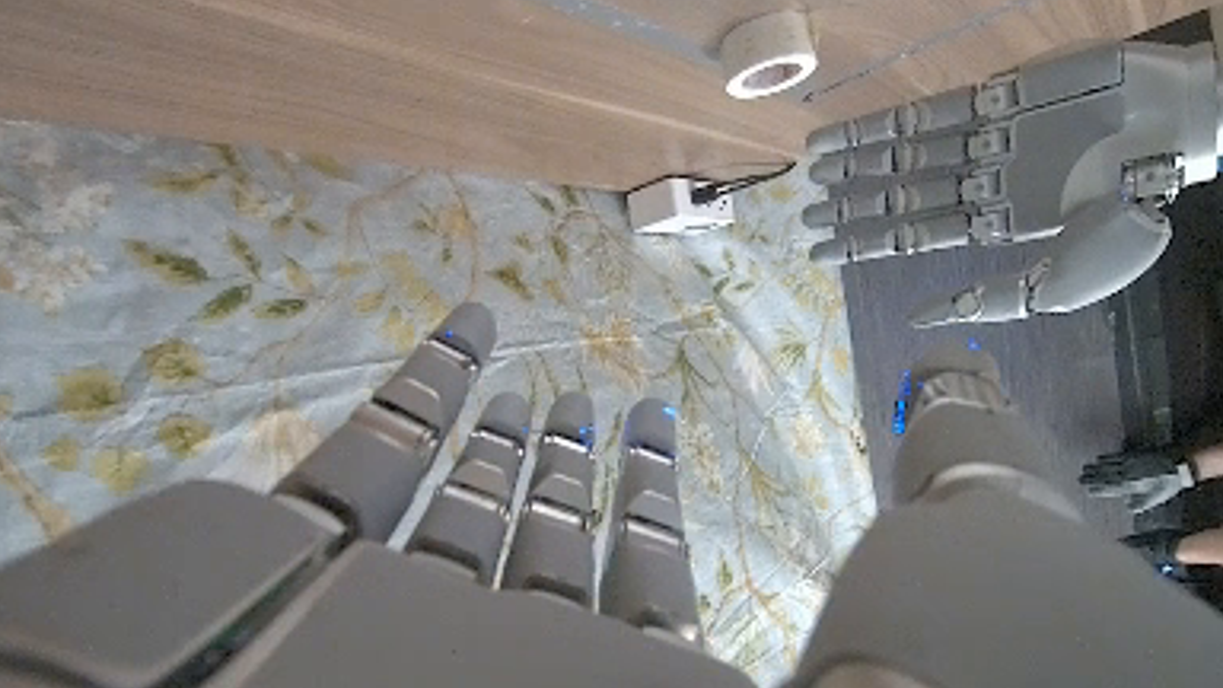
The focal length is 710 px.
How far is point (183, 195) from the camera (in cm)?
48.1
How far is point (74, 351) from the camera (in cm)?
42.2
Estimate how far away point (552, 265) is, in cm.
73.0
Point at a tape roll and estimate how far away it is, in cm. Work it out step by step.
Pixel: (775, 55)
Endpoints: (721, 66), (814, 43)
Apparent span = sqrt((814 - 721)^2 + (66 - 43)^2) = 96 px
Physical span ≈ 6.4 cm
Distance from the camera = focal length * physical span / apparent span = 710 * 6.4 / 96 = 47.3 cm
